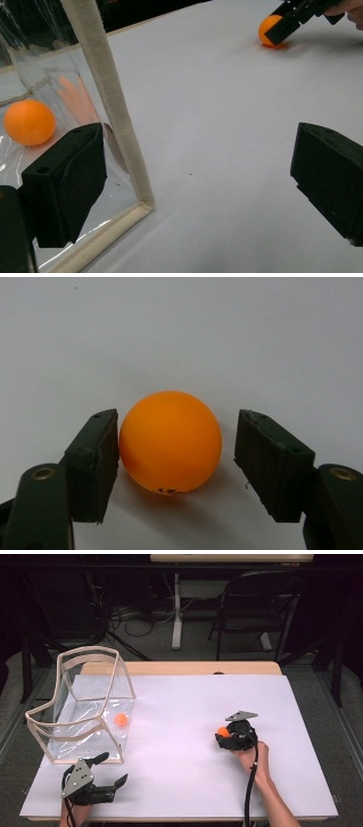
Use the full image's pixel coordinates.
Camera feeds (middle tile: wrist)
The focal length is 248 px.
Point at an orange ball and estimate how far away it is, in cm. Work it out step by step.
Pixel: (169, 441)
Edge pixels: (119, 443), (221, 443)
Apparent size = 221 − 119 = 102 px
True size ≈ 3.2 cm
Depth = focal length × true size ÷ apparent size = 248 × 3.2 ÷ 102 = 7.8 cm
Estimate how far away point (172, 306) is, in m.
0.16
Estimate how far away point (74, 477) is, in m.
0.07
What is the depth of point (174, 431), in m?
0.08
